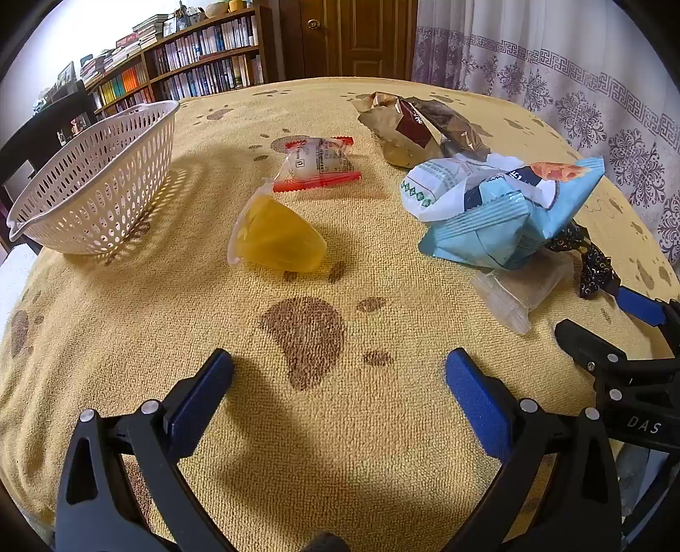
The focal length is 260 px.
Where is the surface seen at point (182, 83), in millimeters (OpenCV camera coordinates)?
(-991, -1245, 1100)

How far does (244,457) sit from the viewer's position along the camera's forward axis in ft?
0.28

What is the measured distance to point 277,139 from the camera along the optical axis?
0.769 ft

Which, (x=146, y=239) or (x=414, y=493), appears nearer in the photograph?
(x=414, y=493)

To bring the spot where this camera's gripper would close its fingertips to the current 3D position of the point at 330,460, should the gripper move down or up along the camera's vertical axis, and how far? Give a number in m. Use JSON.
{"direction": "down", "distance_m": 0.038}

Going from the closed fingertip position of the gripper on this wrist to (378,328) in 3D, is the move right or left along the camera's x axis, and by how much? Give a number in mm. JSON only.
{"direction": "right", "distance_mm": 20}

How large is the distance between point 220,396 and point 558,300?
19.7 cm

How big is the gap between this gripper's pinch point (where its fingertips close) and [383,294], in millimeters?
36

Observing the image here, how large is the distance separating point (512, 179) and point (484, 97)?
1.626 ft

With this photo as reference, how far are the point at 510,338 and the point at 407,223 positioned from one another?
94 millimetres

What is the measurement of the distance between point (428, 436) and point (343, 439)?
3.6cm

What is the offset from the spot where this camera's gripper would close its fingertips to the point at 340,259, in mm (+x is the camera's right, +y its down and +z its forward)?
(2, -45, 14)

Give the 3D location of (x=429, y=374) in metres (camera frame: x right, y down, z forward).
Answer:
(0.041, 0.043, 0.107)

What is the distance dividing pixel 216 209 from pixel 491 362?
7.76 inches

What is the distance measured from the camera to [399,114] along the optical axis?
16.4cm

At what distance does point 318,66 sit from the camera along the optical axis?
1229mm

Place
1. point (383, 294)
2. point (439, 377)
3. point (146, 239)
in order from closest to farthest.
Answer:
point (439, 377) → point (383, 294) → point (146, 239)

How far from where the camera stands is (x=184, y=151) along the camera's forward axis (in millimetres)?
228

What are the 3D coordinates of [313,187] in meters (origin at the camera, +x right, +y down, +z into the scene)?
(-0.016, -0.061, 0.168)

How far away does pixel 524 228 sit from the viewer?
0.294ft

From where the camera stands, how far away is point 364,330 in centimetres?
12.0

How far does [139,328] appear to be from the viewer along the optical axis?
0.12 m

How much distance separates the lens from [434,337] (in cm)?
11.7

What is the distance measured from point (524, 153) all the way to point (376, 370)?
1.079 feet

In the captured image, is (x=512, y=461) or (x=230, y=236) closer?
(x=512, y=461)

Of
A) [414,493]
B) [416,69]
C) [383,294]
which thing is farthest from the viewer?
[416,69]

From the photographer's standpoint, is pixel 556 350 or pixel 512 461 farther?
pixel 556 350
